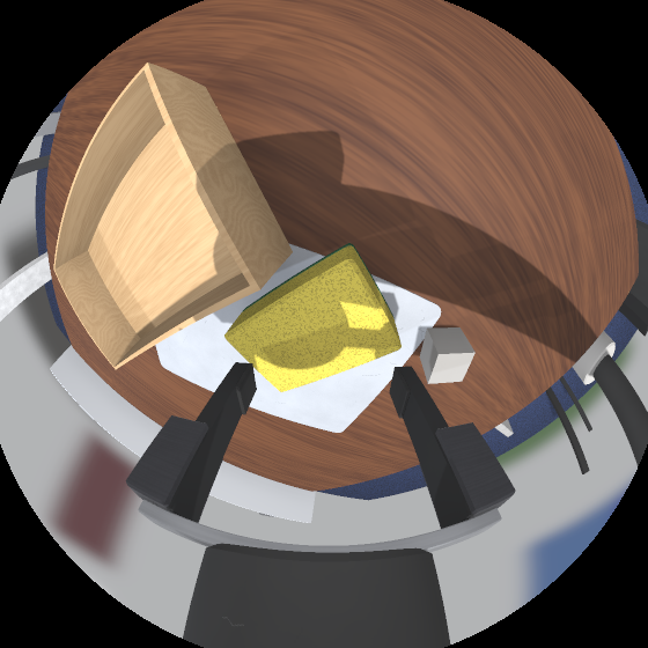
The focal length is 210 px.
Should the TCP slide left or right to align with the bin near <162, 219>? Reply in plain English.
Hmm, left.

Relative to the gripper, how far over to the left or right is the block near <446, 354> (inches)? Reply in plain English.
3.2 inches right or so.

sideways + vertical offset from gripper axis to the sponge near <316, 323>
Use inches. Reply in plain English.
Shift it 0.1 inches left and 1.4 inches up.

to reach pixel <285, 454> do the jaws go right? (Y/N)
N

in gripper frame, up/down to the block near <446, 354> (inches)? Reply in plain English.
0.5 inches up.

Are the gripper fingertips closer than 4.5 inches to pixel <332, 244>? (Y/N)
Y

Quick one: lateral offset from the jaws to pixel <368, 259> (inches)? Reply in plain English.
From here, 1.1 inches right.

Please report the distance between the lens and the block near <446, 354>. Use inches. Reply in plain English.
Its depth is about 5.0 inches.

